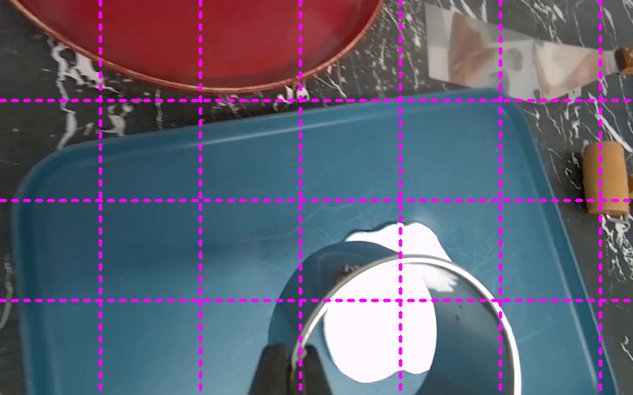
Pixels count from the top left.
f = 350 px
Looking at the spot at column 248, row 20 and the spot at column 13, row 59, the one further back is the spot at column 248, row 20.
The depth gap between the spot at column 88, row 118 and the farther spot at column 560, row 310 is 109 millimetres.
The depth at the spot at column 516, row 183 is 314 millimetres.
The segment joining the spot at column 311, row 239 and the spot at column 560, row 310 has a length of 223 millimetres.
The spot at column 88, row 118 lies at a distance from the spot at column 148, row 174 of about 48 millimetres.
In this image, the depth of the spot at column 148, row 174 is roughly 204 millimetres.
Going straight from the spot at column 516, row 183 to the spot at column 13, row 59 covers 377 millimetres.
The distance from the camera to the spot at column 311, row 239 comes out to 236 millimetres.
